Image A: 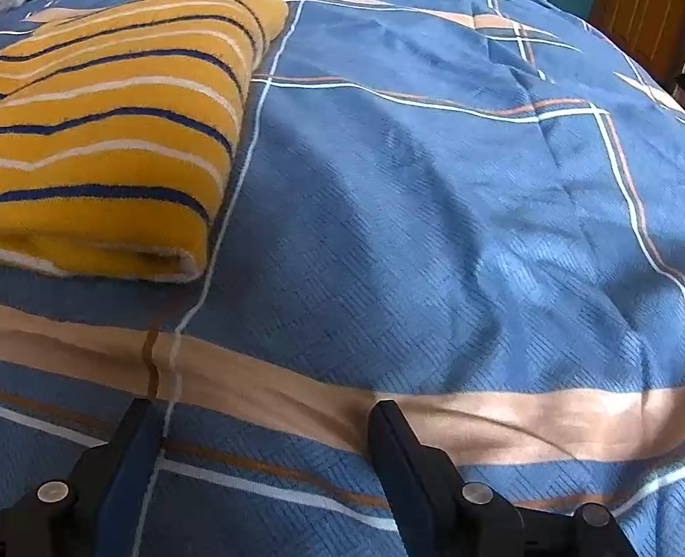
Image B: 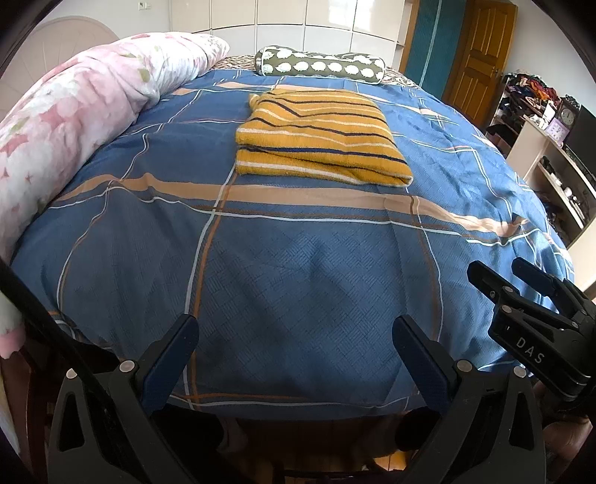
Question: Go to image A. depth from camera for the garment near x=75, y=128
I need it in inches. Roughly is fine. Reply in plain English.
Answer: The garment near x=75, y=128 sits about 6 inches away.

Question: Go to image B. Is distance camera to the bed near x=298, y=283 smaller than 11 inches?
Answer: yep

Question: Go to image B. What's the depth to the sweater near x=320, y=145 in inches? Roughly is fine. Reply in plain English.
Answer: About 9 inches.

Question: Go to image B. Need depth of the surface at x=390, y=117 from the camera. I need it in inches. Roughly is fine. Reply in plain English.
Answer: Maybe 16 inches.

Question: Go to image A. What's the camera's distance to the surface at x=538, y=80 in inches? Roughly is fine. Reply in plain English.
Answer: Around 11 inches.

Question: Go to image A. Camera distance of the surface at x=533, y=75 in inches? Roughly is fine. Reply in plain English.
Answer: I'd estimate 12 inches.

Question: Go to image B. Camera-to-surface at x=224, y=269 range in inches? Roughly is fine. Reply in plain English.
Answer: Close to 7 inches.

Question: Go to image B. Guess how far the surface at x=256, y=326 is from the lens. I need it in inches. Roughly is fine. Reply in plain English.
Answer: That's 6 inches.

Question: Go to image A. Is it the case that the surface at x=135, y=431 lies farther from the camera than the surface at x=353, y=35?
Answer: nope

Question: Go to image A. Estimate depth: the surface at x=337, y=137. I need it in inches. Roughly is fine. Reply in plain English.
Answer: Around 8 inches.

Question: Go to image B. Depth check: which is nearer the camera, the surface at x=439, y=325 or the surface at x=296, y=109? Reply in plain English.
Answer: It's the surface at x=439, y=325.

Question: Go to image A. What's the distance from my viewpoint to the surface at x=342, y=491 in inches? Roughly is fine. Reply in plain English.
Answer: 4 inches from the camera.

